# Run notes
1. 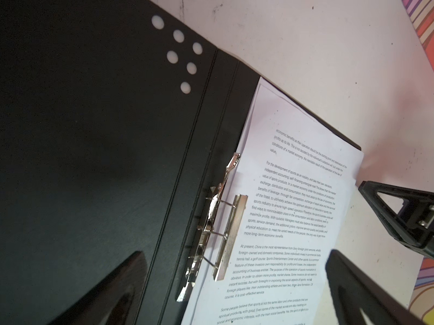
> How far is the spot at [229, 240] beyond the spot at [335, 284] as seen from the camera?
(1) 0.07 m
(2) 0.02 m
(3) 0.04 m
1
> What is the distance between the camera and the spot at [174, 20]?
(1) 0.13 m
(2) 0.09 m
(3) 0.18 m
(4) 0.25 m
1
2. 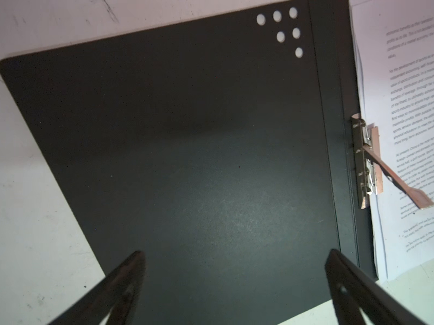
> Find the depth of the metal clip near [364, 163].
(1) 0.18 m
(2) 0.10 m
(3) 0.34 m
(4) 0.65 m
1
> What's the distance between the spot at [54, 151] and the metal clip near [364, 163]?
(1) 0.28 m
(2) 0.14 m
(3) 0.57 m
1
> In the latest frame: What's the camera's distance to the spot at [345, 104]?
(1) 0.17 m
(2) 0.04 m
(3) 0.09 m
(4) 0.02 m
1
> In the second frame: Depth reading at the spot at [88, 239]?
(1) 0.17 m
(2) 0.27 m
1
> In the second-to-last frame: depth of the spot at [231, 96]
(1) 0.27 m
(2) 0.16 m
2
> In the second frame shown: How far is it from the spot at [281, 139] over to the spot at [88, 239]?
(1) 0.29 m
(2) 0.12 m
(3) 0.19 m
3
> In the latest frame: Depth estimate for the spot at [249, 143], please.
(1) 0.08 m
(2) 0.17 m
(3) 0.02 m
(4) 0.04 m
2
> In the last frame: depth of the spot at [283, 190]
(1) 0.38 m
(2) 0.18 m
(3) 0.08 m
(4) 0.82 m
2
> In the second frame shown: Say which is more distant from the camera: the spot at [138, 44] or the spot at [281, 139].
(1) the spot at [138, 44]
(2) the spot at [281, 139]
2
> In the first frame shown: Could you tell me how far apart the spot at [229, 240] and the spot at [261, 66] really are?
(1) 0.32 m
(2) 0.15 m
2
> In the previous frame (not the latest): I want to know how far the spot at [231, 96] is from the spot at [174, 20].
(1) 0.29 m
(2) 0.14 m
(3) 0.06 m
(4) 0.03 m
3
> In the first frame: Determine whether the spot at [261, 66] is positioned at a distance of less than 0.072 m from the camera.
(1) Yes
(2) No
2
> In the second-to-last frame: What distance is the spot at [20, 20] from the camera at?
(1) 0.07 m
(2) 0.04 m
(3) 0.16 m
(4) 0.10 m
4
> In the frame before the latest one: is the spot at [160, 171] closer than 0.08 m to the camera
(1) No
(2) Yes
1
